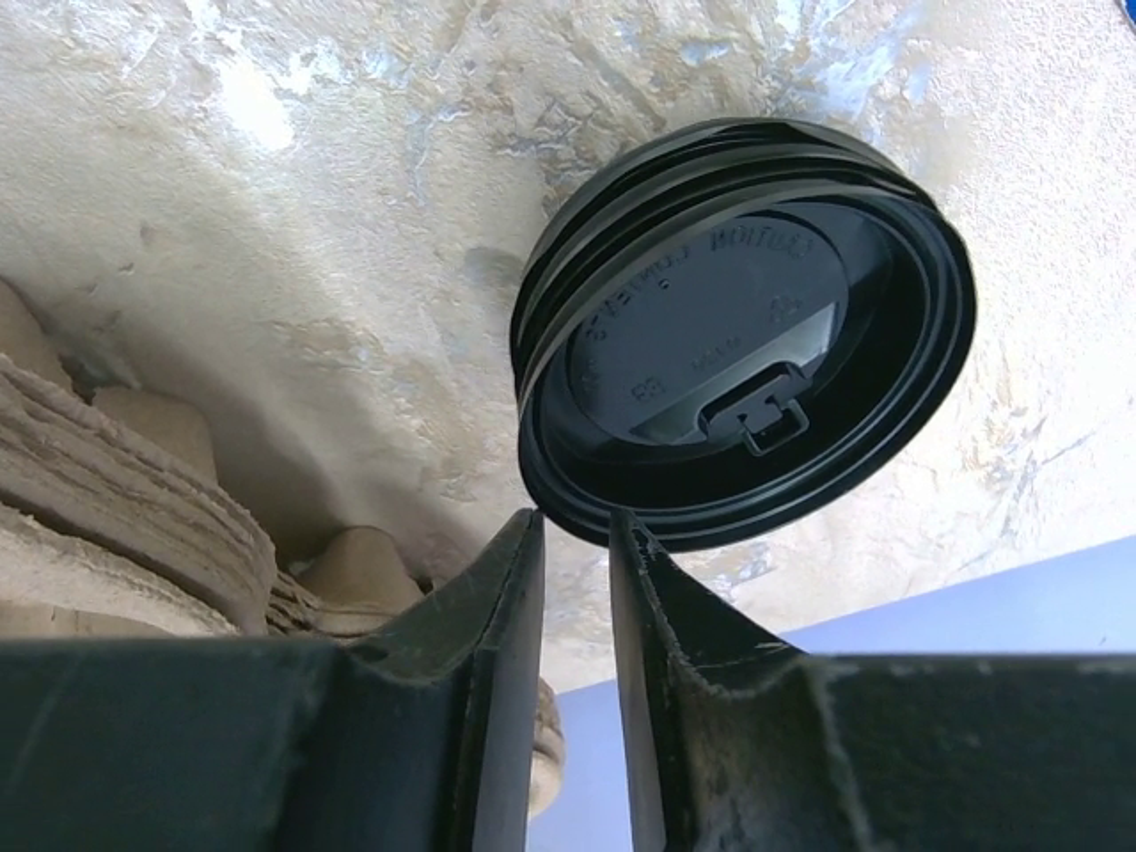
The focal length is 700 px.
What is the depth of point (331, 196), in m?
0.14
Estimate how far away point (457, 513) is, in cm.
20.9
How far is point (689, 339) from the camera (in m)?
0.13
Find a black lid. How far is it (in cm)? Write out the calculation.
Location: (742, 318)
Opposite edges: (511, 351), (973, 313)
Span in pixels = √((973 − 511)² + (351 − 313)²) = 464 px
Real span ≈ 8.8 cm
Distance from the camera = focal length × real span ÷ span in pixels = 700 × 8.8 ÷ 464 = 13.3 cm
